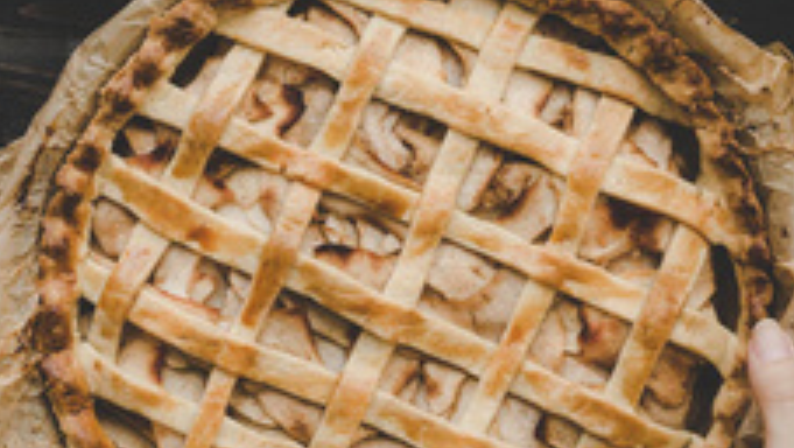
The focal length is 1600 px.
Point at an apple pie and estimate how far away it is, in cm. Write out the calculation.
Pixel: (403, 295)
Opposite edges: (68, 442), (732, 148)
Span in pixels = √((732 - 68)² + (442 - 148)²) = 726 px
True span ≈ 25.8 cm
Depth = focal length · true span / span in pixels = 1600 · 25.8 / 726 = 56.9 cm
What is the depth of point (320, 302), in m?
0.558
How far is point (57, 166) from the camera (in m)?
0.583
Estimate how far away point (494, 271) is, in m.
0.565
